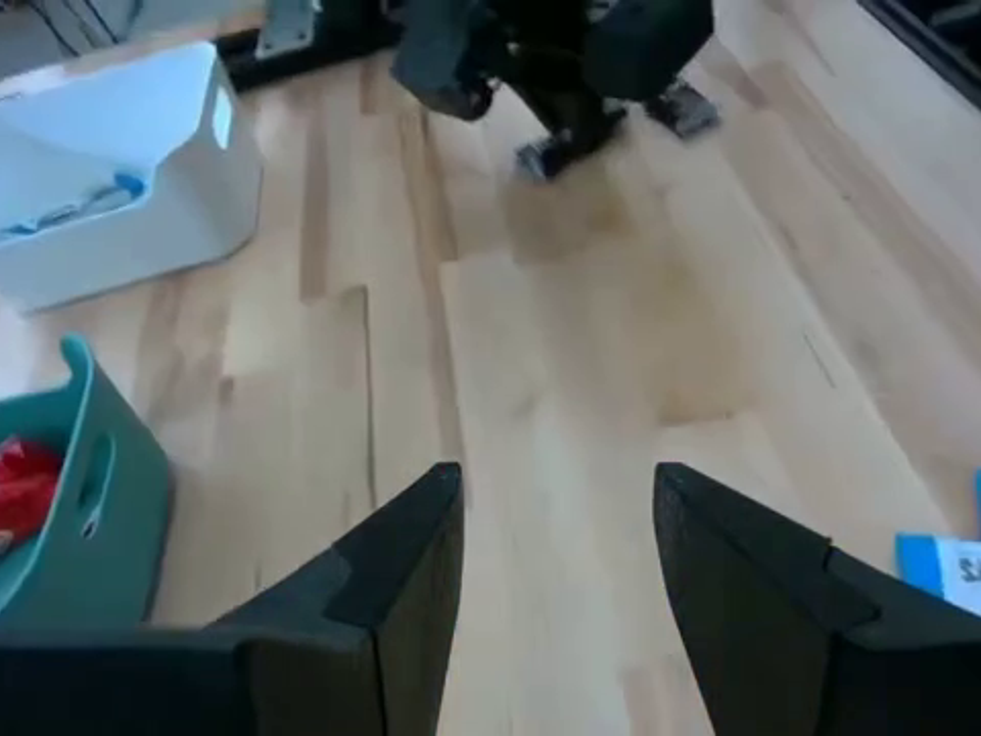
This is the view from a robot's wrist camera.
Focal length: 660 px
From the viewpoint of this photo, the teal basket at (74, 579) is 9.5 inches away.
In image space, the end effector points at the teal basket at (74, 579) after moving down.
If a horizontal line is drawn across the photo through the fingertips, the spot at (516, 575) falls below it.
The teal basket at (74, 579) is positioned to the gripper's left.
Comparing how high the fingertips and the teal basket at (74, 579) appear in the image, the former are higher.
